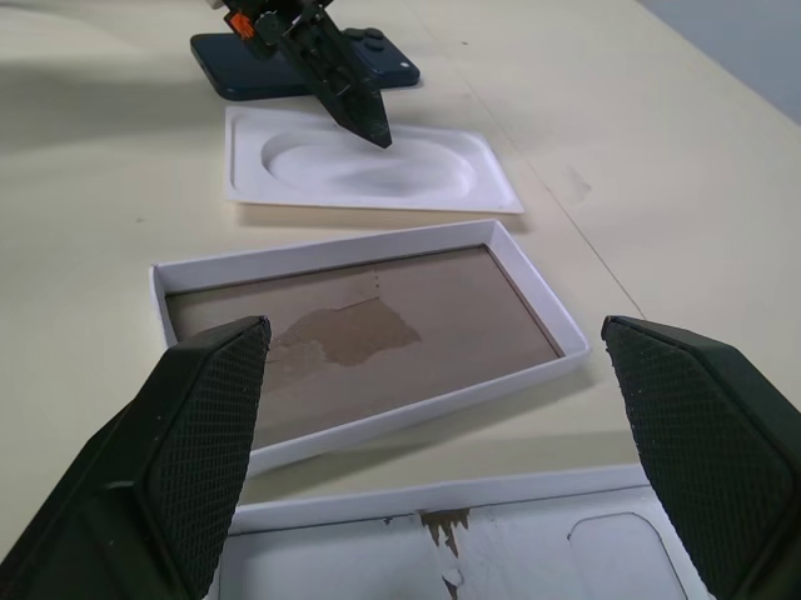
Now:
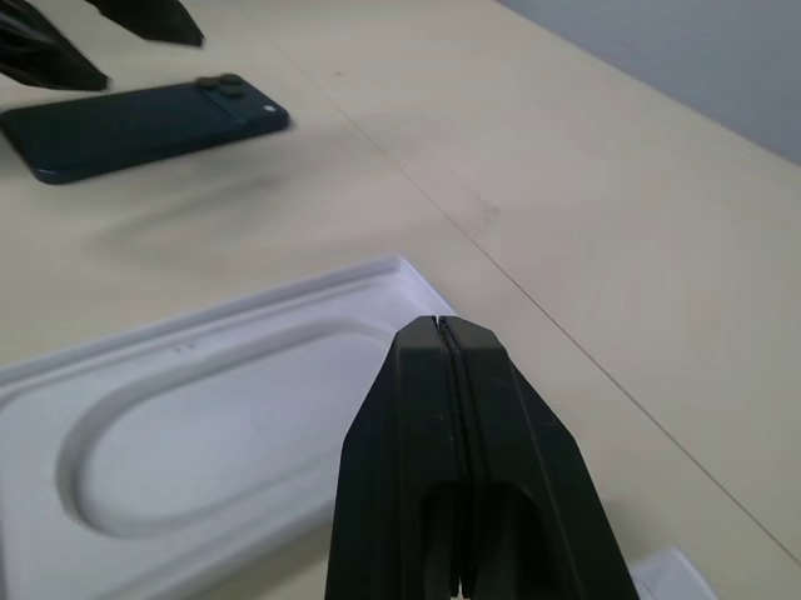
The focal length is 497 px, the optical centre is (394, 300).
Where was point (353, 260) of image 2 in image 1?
[460, 205]
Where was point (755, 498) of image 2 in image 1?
hidden
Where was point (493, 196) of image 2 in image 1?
[589, 177]
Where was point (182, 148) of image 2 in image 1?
hidden
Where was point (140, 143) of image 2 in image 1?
[298, 76]
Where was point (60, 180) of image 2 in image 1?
[234, 96]
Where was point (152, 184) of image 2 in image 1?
[302, 112]
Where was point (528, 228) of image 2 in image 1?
[616, 210]
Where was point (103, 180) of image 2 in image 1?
[264, 102]
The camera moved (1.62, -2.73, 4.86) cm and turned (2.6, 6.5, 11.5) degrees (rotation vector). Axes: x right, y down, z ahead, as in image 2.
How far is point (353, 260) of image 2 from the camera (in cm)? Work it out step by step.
Match in image 1: (460, 205)
Lens distortion: small
Corrected for the turn = (460, 205) rotated by (-2.6, -6.5, -11.5) degrees = (386, 223)
Shift in y = 223 − 260 = -37 px
Pixels from centre = 223 − 300 = -77 px
Depth = (focal length × move down − pixels from centre × move ahead) / shift = (497 × (-2.73) − (-77) × 4.86) / (-37) = (-1356.81 − (-374.22)) / (-37) = -982.59 / (-37) = 26.6 cm
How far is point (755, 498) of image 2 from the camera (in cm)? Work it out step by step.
Match in image 1: hidden, so can't triangulate
Estimated depth ≈ 20.3 cm
